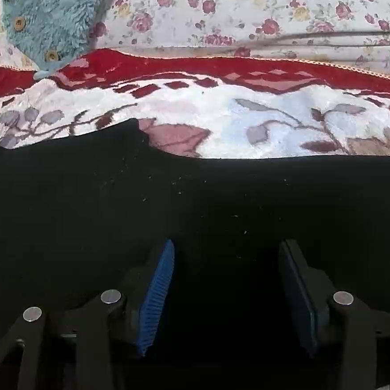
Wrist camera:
Operator: distance camera the black pants at (229, 211)
[inches]
Robot: 5.2 inches
Operator: I'm trying to figure out if the floral blanket at (273, 114) or the surface at (62, 143) is closer to the camera. Which?
Robot: the surface at (62, 143)
Operator: From the camera, how far is the surface at (380, 164), in inches?
Robot: 5.3 inches
